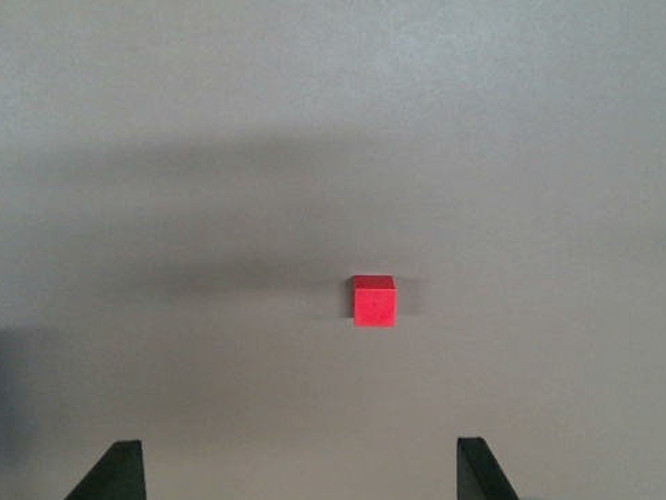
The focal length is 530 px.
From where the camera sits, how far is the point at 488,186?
1.505 ft

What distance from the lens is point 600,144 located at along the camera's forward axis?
44.8 cm

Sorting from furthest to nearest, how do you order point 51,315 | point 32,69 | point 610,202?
point 51,315 → point 610,202 → point 32,69

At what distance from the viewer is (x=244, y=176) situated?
457 millimetres

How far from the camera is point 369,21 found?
420 mm

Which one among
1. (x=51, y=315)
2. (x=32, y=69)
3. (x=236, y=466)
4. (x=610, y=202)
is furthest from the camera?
(x=236, y=466)

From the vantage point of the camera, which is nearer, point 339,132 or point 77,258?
point 339,132

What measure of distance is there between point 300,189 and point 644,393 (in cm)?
39.1

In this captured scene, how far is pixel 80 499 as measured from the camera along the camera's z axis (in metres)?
0.117

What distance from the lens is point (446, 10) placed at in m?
0.418

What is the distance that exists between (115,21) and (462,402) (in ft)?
1.503

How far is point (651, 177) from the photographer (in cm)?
45.5

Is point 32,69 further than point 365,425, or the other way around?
point 365,425

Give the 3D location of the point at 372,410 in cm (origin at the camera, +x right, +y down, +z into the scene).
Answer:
(3.8, 15.8, 52.2)

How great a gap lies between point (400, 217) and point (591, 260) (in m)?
0.179

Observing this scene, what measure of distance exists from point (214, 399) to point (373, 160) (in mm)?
276

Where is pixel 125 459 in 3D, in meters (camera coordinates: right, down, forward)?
(-0.054, 0.055, 0.137)

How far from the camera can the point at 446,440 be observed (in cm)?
53.2

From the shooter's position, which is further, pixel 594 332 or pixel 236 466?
pixel 236 466

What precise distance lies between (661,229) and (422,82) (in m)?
0.252

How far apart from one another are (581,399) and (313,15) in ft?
1.426

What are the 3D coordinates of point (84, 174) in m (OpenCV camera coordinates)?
(-0.214, -0.065, 0.456)

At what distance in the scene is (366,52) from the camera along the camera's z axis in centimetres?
42.7
